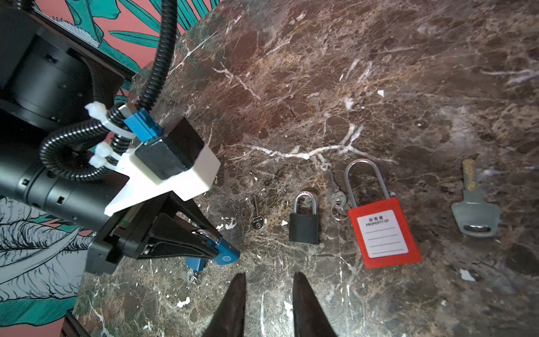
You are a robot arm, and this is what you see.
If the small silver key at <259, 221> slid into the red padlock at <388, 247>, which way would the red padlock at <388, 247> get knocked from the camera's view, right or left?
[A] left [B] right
B
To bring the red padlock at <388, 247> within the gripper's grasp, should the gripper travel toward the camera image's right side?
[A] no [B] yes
B
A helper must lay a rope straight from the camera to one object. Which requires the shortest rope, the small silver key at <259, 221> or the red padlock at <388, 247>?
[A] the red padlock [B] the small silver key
A
